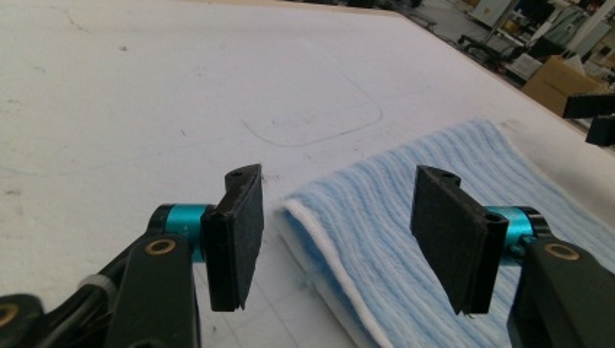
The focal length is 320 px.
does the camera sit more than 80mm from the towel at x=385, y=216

yes

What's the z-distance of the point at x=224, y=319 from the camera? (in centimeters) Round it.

That's 13cm.

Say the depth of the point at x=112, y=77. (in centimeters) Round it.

Its depth is about 21cm.

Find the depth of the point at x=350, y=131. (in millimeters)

Roughly 258mm.

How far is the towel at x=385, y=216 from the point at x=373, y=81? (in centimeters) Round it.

Around 20cm, point to point.

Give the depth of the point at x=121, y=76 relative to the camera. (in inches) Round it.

8in.

